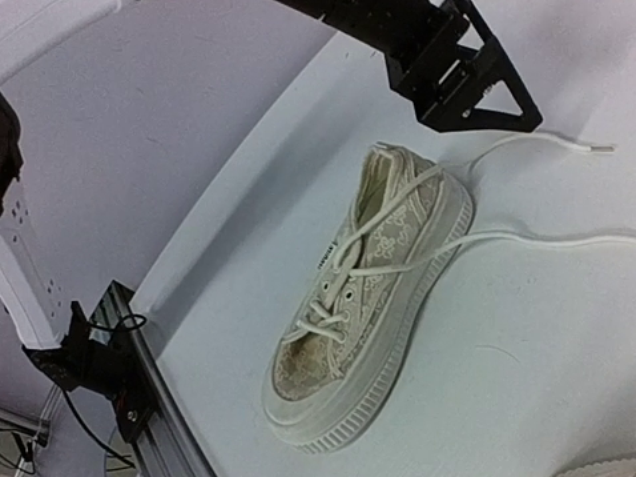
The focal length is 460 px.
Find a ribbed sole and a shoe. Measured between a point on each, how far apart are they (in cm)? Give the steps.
Ribbed sole: at (347, 429), depth ≈ 31.9 cm
Shoe: at (342, 347), depth ≈ 31.6 cm
Gap across the image ≈ 6.2 cm
Depth gap = 31.9 − 31.6 = 0.3 cm
Straight-line distance = √(gap across the image² + depth gap²) = √(6.2² + 0.3²) = 6.2 cm
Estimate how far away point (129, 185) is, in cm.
61.5
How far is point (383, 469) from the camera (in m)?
0.310
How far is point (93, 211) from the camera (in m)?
0.594
